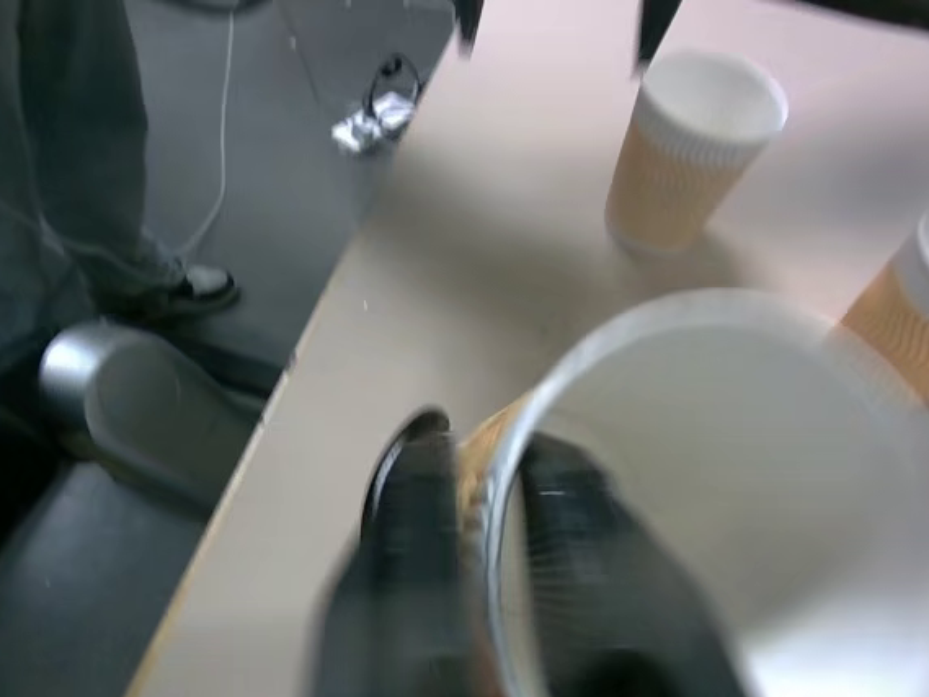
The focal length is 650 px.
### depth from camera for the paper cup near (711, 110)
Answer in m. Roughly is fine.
0.30 m

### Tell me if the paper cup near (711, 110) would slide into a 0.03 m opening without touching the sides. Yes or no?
no

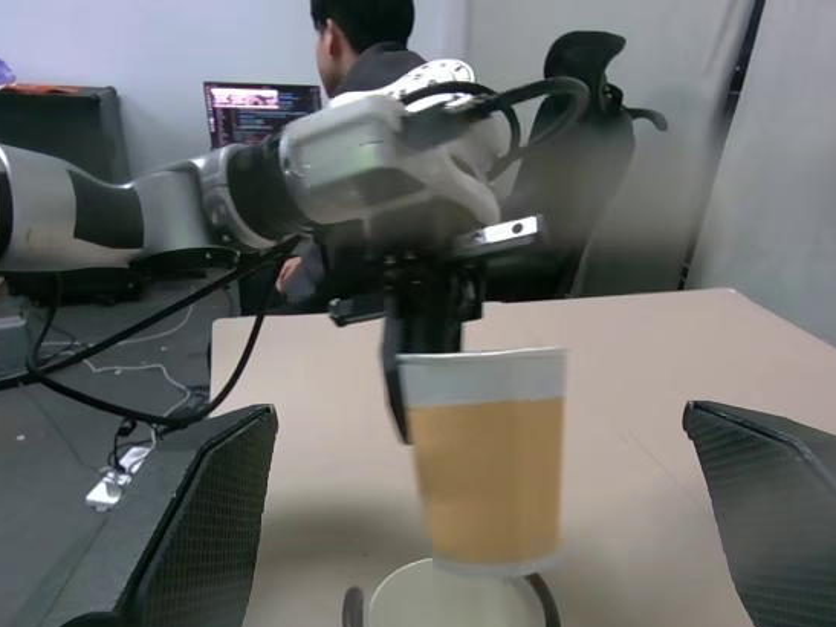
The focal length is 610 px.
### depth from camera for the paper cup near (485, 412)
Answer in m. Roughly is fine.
0.24 m

